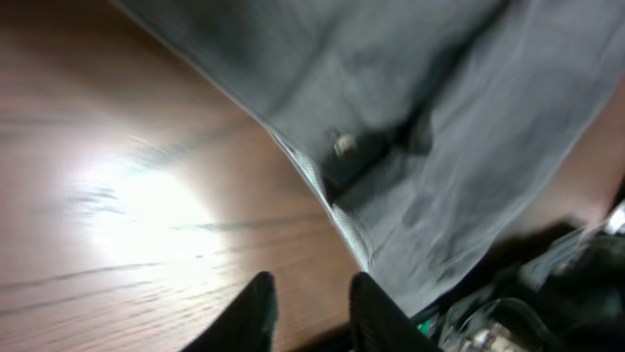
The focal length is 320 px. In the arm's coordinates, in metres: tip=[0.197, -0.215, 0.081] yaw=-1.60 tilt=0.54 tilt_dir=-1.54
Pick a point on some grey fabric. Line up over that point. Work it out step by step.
Grey fabric: pixel (322, 63)
Spot straight below the gripper: (222, 175)
Gap right in the picture ~ 0.059 m
Gap up in the picture ~ 0.055 m
Picture right, in the arm's axes = (cos(yaw), sin(yaw)) = (cos(-1.60), sin(-1.60)) = (-0.029, -1.000)
Picture up, in the arm's axes = (-sin(yaw), cos(yaw)) = (1.000, -0.029)
Move = gap right * picture right + gap up * picture up = 0.059 * (-0.029, -1.000) + 0.055 * (1.000, -0.029) = (0.053, -0.061) m
New position = tip + move = (0.197, -0.215) + (0.053, -0.061) = (0.250, -0.276) m
Length of the move = sqrt(0.053**2 + (-0.061)**2) = 0.081 m
Lined up before the move (within 0.02 m)? 0.081 >= 0.02, so no
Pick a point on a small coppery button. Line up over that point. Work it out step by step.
Small coppery button: pixel (346, 146)
Spot straight below the gripper: (222, 175)
Gap right in the picture ~ 0.078 m
Gap up in the picture ~ 0.004 m
Picture right, in the arm's axes = (cos(yaw), sin(yaw)) = (cos(-1.60), sin(-1.60)) = (-0.029, -1.000)
Picture up, in the arm's axes = (-sin(yaw), cos(yaw)) = (1.000, -0.029)
Move = gap right * picture right + gap up * picture up = 0.078 * (-0.029, -1.000) + 0.004 * (1.000, -0.029) = (0.002, -0.078) m
New position = tip + move = (0.197, -0.215) + (0.002, -0.078) = (0.199, -0.293) m
Length of the move = sqrt(0.002**2 + (-0.078)**2) = 0.078 m
Lined up before the move (within 0.02 m)? 0.078 >= 0.02, so no
